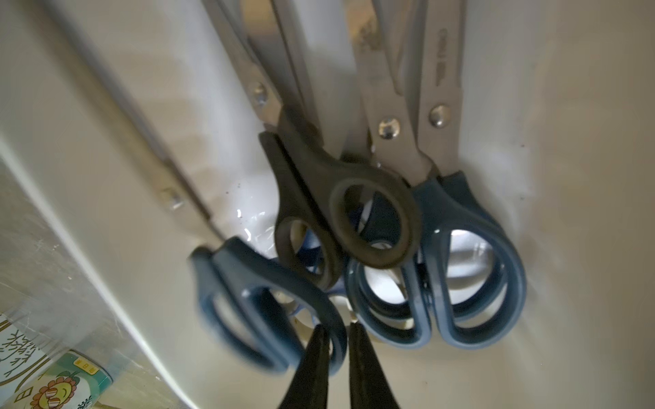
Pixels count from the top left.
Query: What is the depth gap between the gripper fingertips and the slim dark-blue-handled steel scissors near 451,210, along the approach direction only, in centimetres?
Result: 0.8 cm
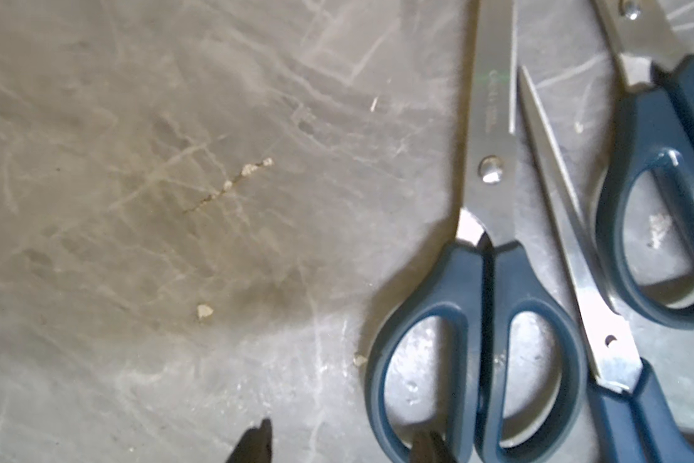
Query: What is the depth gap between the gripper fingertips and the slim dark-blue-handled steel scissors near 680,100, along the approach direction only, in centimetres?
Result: 5.2 cm
